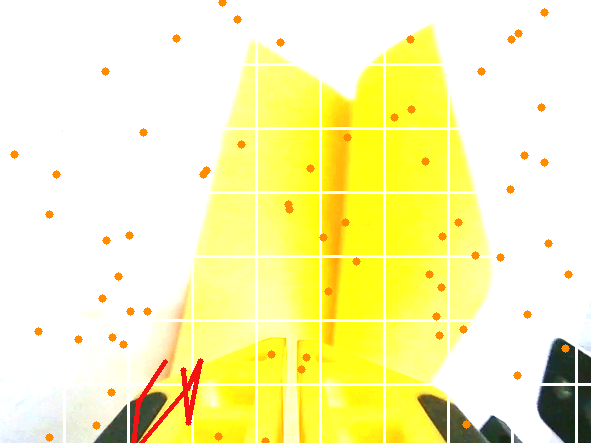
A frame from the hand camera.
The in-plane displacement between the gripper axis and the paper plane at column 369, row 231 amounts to 0.02 m to the right and 0.02 m up.
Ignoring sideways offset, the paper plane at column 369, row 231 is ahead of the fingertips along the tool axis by 0.03 m.
